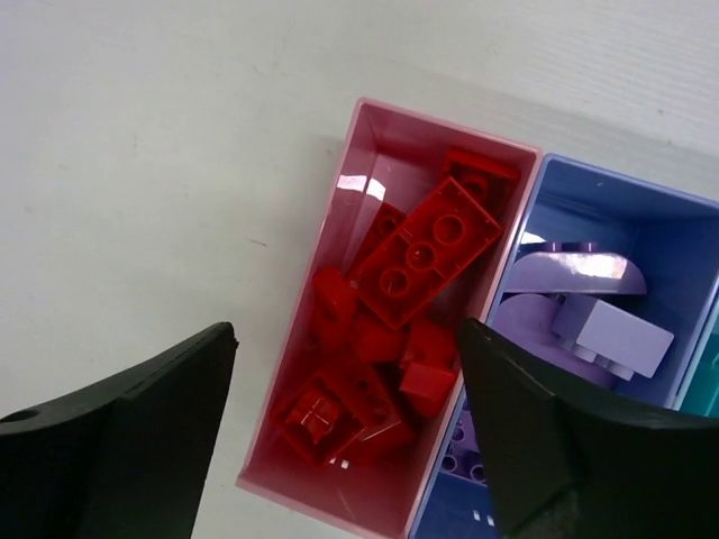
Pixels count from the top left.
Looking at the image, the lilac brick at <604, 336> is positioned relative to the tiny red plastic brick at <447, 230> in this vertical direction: down.
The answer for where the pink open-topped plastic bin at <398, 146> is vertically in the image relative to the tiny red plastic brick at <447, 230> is up.
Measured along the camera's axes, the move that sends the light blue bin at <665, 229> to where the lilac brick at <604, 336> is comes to 0.043 meters left, 0.044 meters down and 0.028 meters back.
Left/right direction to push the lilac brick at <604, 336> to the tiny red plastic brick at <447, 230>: left.
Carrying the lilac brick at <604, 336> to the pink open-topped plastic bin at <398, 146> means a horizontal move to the left in the frame.
